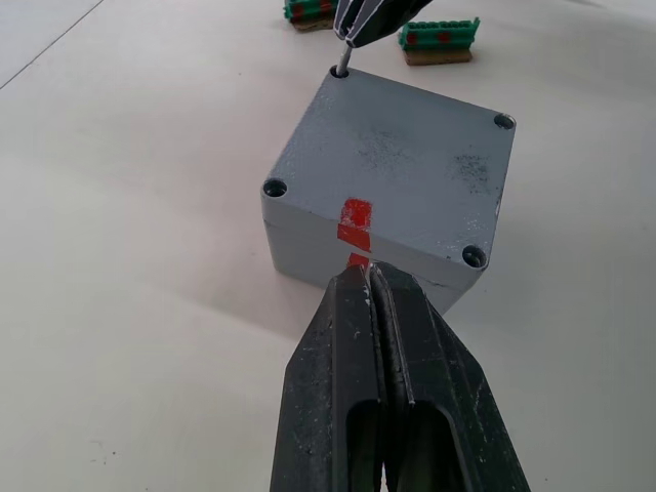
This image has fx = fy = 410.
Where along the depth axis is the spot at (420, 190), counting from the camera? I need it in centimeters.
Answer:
13.5 centimeters
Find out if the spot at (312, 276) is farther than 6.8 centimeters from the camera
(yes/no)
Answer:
Yes
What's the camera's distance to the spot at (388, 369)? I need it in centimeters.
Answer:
6.3 centimeters
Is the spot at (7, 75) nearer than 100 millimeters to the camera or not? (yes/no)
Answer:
No
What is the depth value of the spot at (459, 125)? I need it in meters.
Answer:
0.152 meters
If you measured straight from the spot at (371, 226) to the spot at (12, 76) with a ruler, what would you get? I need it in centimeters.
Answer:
23.8 centimeters
